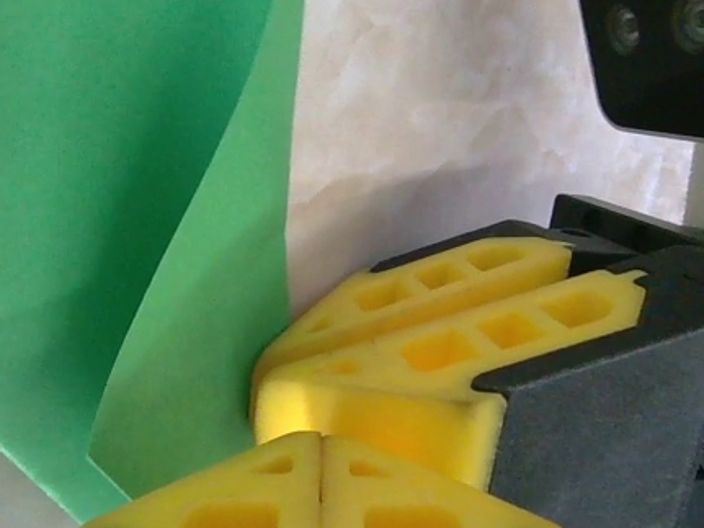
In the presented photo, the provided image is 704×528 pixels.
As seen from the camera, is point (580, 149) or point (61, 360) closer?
point (61, 360)

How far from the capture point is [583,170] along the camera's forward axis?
230 mm

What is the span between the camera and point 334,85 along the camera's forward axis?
118mm

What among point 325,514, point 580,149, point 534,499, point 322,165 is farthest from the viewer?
point 580,149

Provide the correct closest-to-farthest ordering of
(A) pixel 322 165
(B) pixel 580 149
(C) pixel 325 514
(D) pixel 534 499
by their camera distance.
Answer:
(C) pixel 325 514 < (D) pixel 534 499 < (A) pixel 322 165 < (B) pixel 580 149

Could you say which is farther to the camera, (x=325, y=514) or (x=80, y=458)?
(x=80, y=458)

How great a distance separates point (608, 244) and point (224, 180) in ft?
0.26

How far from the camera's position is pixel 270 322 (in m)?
0.12

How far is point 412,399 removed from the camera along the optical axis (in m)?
0.09

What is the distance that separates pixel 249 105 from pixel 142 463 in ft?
0.20

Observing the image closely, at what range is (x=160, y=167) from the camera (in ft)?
0.30

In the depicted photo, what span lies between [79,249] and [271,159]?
3.7cm

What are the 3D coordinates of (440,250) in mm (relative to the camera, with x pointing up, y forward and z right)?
(3, 134, 18)

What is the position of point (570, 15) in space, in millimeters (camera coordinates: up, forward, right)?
(74, 190, 65)

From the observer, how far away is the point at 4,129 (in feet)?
0.24

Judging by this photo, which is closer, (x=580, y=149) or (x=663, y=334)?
(x=663, y=334)

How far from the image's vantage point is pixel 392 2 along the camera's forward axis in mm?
125

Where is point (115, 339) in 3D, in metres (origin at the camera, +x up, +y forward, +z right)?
(-0.011, 0.095, -0.035)

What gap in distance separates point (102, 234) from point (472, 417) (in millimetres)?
56

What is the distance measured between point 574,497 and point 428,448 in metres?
0.02

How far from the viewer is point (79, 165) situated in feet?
0.27

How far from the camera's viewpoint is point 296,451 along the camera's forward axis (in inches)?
3.35

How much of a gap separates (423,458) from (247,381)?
38mm
